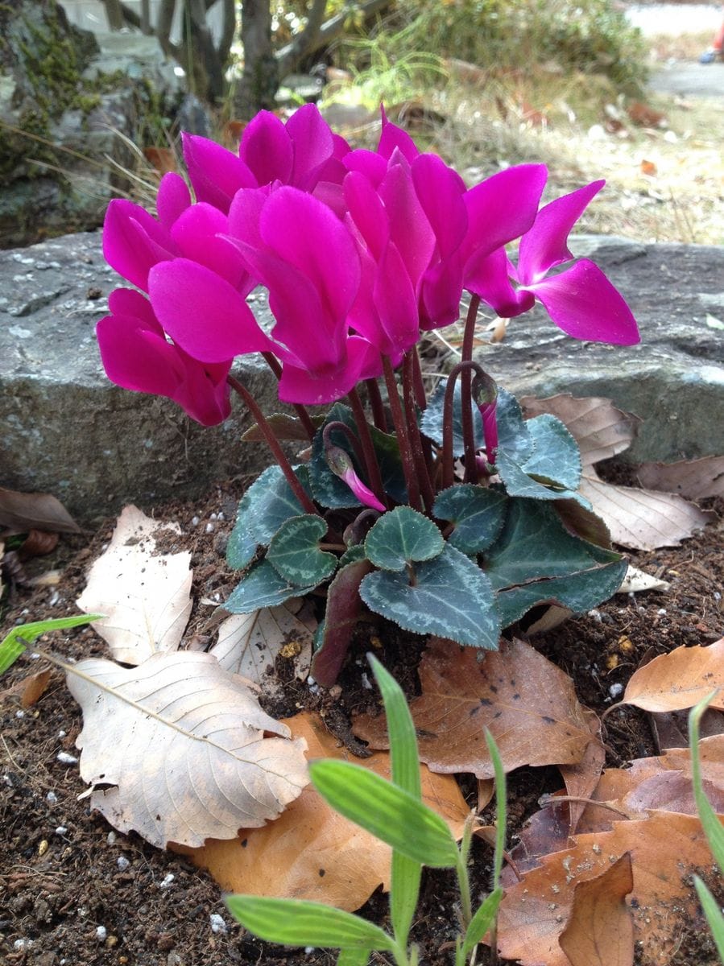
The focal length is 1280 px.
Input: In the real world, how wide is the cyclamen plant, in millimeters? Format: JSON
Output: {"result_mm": 169}
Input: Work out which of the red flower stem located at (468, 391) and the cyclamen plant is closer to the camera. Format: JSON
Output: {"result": "cyclamen plant"}
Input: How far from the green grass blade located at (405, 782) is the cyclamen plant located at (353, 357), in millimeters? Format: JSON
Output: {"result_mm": 121}
